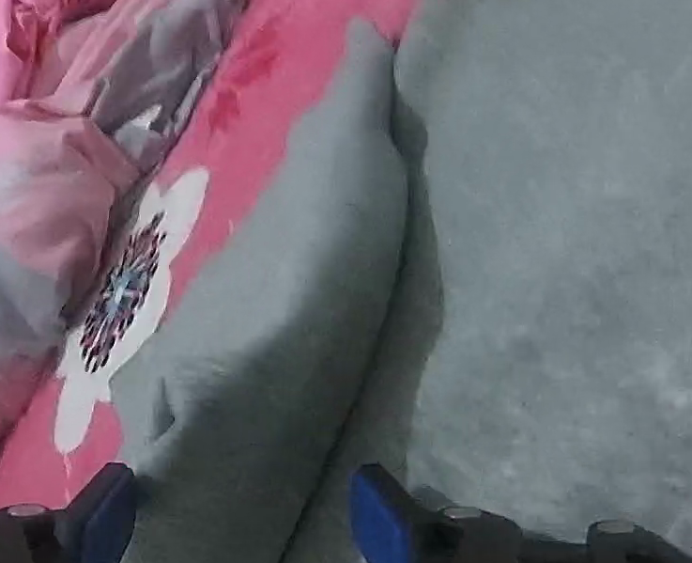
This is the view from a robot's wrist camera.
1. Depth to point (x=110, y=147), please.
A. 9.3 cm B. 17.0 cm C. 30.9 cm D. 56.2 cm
D
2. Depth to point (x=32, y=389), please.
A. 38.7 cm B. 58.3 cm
B
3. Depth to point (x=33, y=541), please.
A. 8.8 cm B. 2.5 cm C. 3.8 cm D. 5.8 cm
A
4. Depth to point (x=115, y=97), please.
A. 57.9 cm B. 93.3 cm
A
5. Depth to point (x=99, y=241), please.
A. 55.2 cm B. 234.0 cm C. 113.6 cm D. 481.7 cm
A
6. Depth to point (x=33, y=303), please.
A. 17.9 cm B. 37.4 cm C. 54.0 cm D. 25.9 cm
C
